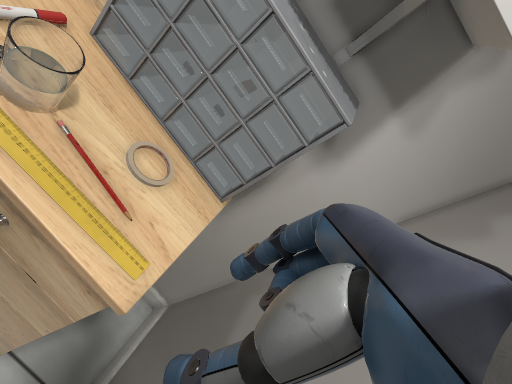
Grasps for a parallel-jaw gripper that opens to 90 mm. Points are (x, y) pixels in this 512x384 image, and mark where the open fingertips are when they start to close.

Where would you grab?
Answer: [[159, 172], [173, 187]]

